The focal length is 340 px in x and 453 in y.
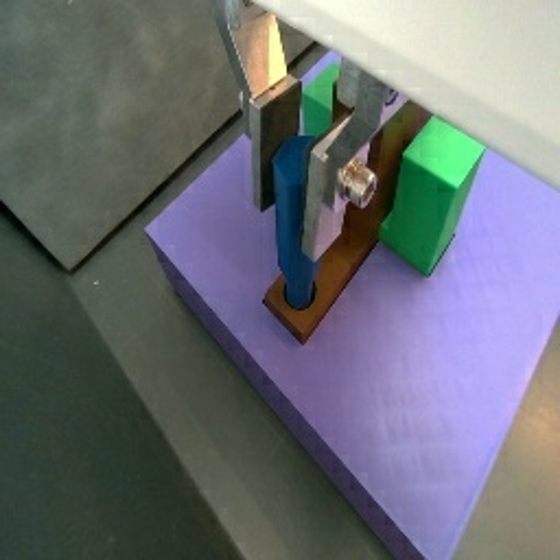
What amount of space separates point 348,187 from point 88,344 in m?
0.216

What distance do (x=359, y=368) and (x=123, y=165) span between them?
10.19 inches

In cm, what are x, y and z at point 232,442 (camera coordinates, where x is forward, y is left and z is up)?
(22.8, 2.7, -8.0)

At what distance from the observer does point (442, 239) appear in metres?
0.190

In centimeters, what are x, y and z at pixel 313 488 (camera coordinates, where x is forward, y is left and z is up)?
(21.0, -2.5, -9.6)

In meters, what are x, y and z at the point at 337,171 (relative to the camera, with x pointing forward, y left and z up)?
(0.111, -0.021, 0.027)

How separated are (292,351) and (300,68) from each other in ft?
1.013

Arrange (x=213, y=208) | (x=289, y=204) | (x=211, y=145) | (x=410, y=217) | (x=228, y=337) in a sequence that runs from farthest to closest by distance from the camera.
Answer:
1. (x=211, y=145)
2. (x=213, y=208)
3. (x=228, y=337)
4. (x=410, y=217)
5. (x=289, y=204)

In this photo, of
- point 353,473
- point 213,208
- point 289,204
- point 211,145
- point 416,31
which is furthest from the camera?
point 211,145

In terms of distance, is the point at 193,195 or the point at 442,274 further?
the point at 193,195

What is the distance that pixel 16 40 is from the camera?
279 millimetres

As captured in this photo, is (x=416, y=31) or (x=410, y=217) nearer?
(x=416, y=31)

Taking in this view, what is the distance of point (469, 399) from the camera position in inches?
6.79

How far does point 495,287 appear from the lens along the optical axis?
19.8 centimetres

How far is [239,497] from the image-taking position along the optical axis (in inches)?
8.38

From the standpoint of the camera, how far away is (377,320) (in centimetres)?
19.7

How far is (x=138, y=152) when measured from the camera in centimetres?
32.6

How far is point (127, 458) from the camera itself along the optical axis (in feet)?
0.605

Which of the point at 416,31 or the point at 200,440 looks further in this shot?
the point at 200,440

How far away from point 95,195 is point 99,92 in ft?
0.230

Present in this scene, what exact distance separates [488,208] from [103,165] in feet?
1.027

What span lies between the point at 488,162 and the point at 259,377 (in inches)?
7.68

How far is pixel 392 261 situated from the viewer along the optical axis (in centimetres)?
21.3
